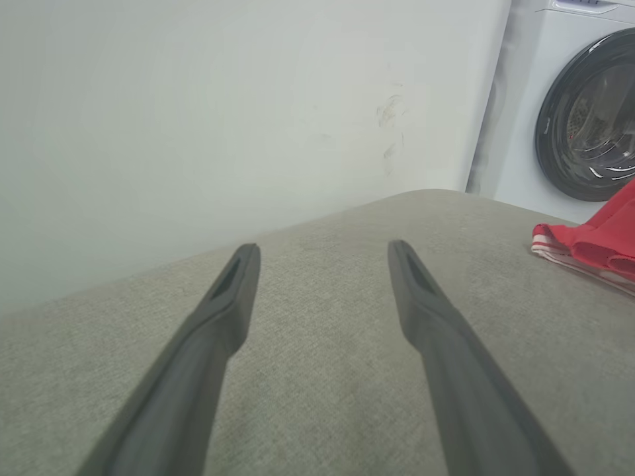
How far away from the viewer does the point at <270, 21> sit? 461 mm
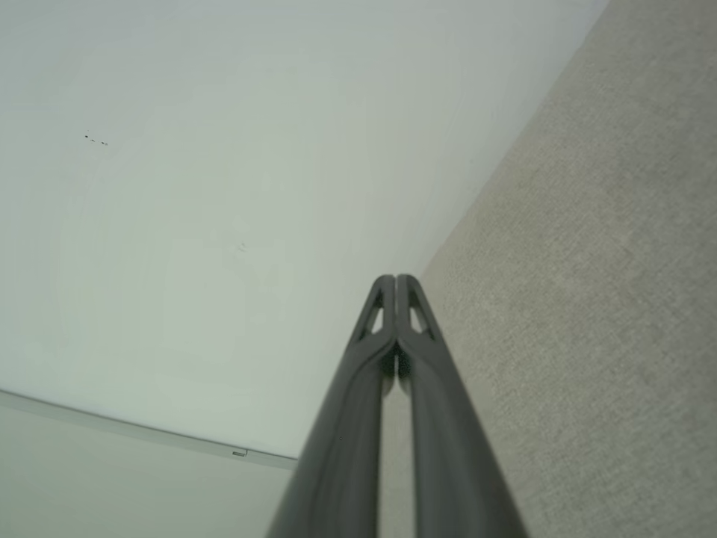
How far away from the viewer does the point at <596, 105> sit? 248 mm
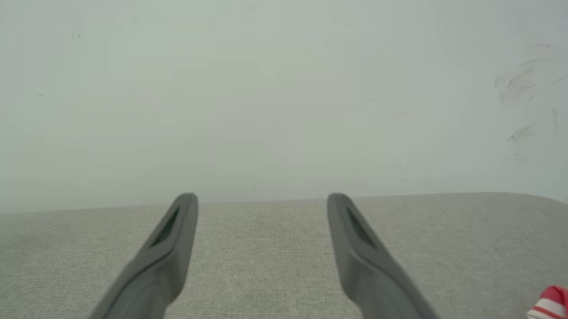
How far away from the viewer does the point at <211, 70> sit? 577 mm
